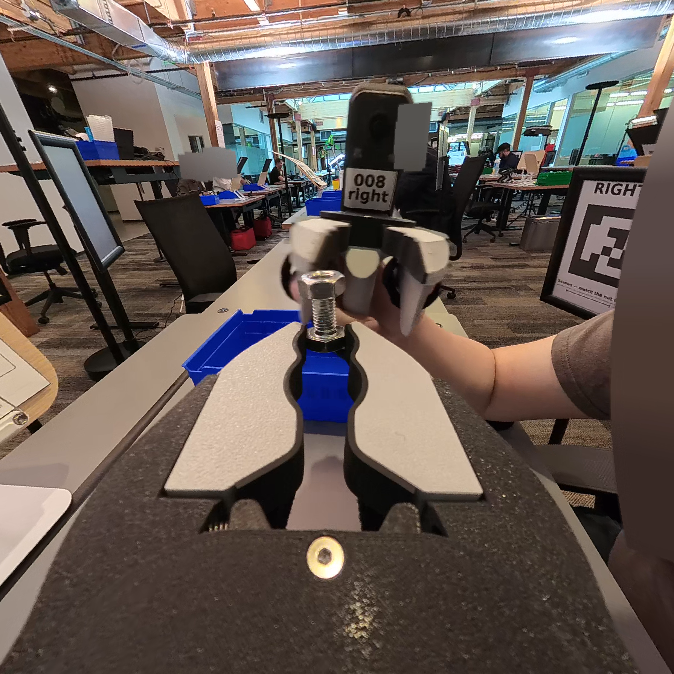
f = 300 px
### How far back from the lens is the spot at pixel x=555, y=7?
4.162 m

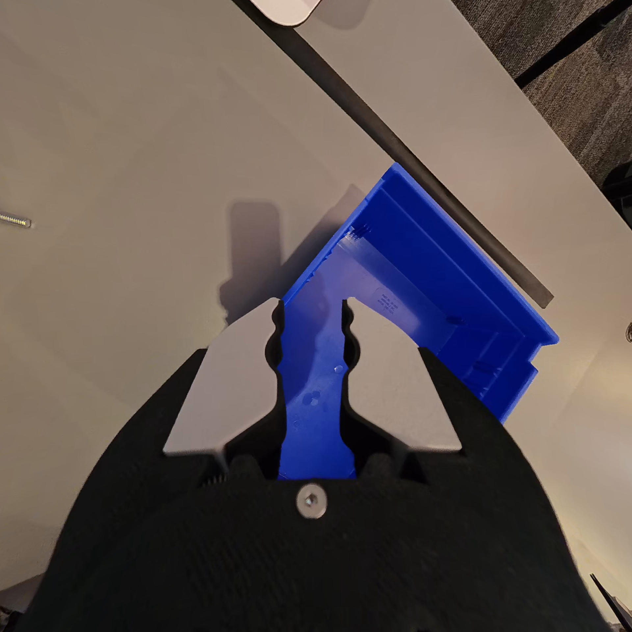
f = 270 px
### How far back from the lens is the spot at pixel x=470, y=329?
0.308 m

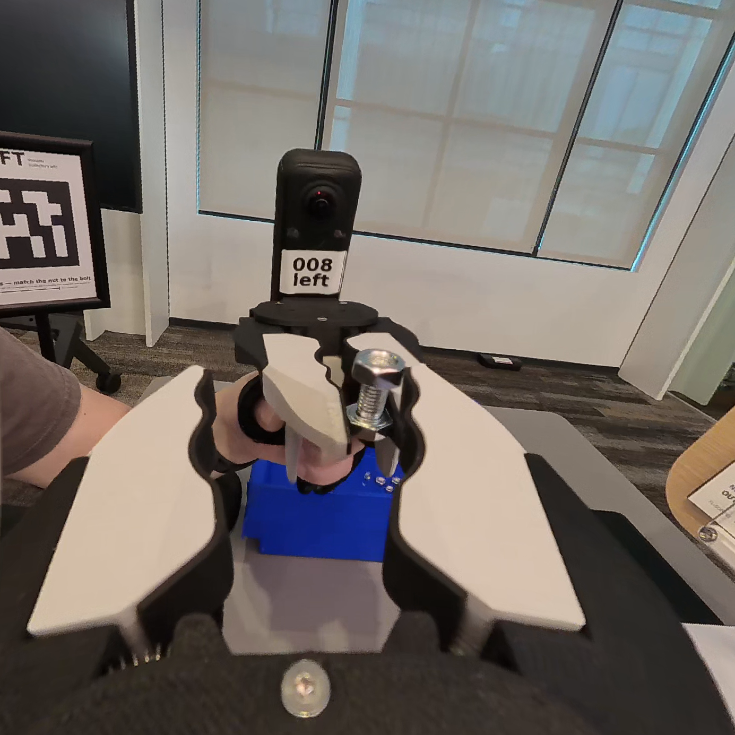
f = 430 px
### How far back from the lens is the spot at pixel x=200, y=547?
0.066 m

